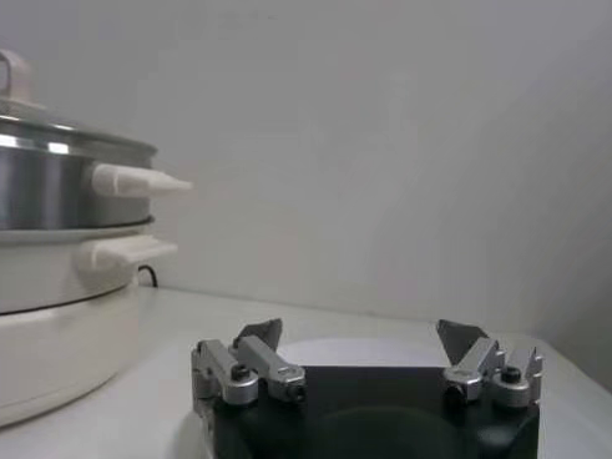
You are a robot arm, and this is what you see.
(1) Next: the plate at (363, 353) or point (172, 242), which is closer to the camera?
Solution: plate at (363, 353)
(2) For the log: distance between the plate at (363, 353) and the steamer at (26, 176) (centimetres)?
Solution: 35.8
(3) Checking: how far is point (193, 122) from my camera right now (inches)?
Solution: 27.2
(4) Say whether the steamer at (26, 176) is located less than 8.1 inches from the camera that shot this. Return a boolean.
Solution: False
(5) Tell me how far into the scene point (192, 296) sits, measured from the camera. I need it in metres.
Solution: 0.694
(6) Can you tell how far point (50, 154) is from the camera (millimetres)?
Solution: 295
